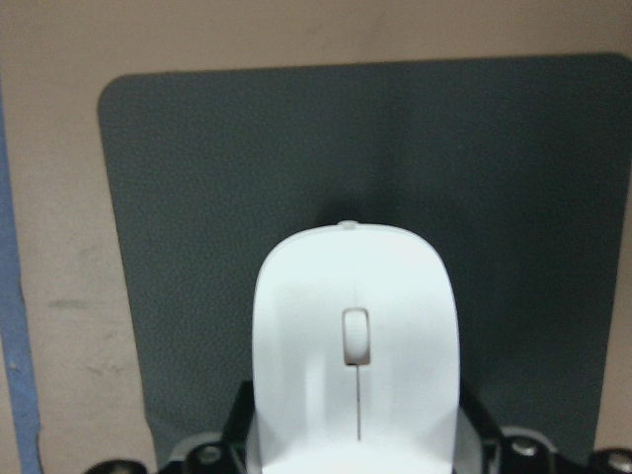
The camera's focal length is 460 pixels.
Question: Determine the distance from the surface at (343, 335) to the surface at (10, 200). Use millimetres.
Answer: 116 millimetres

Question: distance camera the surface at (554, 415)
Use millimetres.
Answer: 169 millimetres

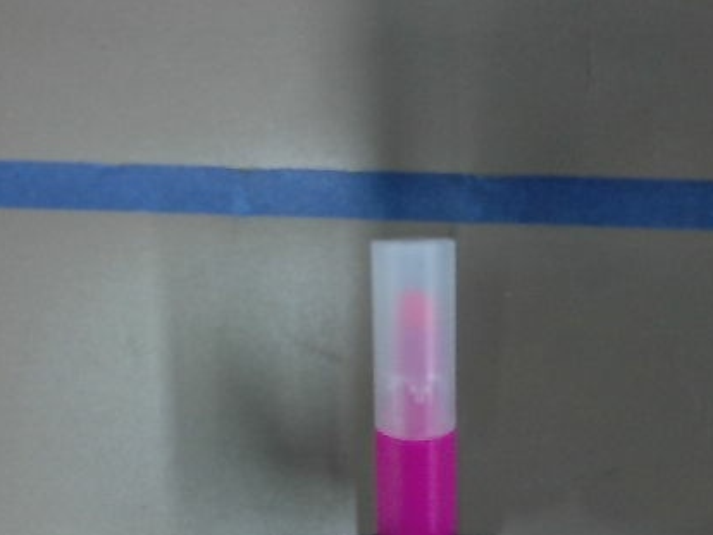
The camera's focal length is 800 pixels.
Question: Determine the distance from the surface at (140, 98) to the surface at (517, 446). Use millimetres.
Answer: 109 millimetres

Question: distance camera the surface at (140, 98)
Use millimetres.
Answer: 167 millimetres

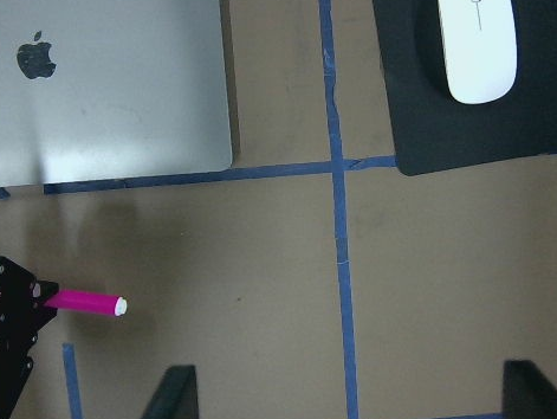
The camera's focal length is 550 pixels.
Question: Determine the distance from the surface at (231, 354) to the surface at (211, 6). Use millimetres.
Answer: 299 millimetres

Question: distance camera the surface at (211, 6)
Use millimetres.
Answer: 445 millimetres

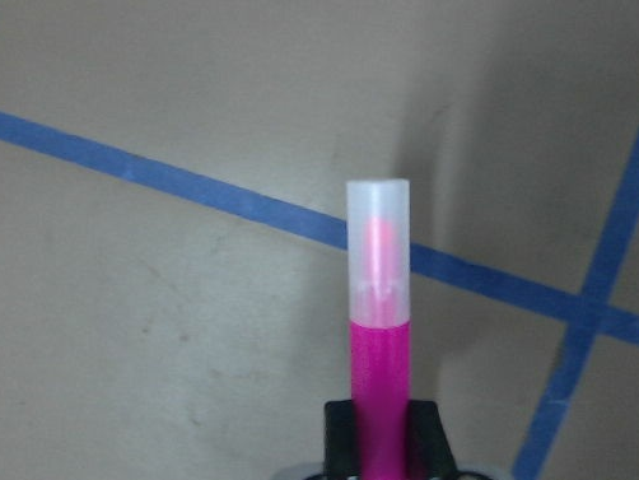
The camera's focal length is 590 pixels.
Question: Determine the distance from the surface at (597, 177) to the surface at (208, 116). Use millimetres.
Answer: 136 millimetres

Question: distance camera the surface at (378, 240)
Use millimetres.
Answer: 152 millimetres

